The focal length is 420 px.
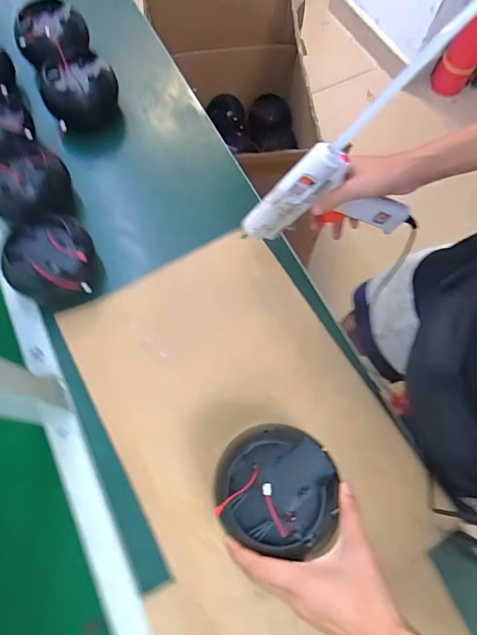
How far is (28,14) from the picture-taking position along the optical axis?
713mm

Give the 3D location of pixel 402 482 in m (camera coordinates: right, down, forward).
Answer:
(0.209, 0.209, 0.568)

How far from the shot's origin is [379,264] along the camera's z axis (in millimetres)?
848

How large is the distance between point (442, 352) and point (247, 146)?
1043 millimetres

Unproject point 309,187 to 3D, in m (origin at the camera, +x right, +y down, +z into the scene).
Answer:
(0.087, -0.164, 0.525)

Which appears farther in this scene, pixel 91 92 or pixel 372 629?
pixel 91 92

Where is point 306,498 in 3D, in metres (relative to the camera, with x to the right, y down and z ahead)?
(0.066, 0.177, 0.433)

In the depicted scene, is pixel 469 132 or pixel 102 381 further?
pixel 102 381

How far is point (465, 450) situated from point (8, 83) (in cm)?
83.8

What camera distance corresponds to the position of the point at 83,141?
28.33 inches

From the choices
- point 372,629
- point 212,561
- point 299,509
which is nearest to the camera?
point 372,629

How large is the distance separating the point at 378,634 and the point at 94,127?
786 mm

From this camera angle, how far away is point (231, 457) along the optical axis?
17.22 inches

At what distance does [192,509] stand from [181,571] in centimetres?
6.9

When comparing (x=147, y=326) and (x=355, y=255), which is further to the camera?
(x=355, y=255)

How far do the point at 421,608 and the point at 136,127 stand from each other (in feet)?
2.922

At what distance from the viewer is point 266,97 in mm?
1365

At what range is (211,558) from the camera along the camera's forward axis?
20.79 inches

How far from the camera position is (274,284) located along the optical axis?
25.34 inches

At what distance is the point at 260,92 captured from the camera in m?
1.372

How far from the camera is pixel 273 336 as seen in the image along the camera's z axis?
2.031 feet

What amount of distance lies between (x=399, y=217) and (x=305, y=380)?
0.251m

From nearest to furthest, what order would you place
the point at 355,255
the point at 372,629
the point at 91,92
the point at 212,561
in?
the point at 372,629 → the point at 212,561 → the point at 91,92 → the point at 355,255
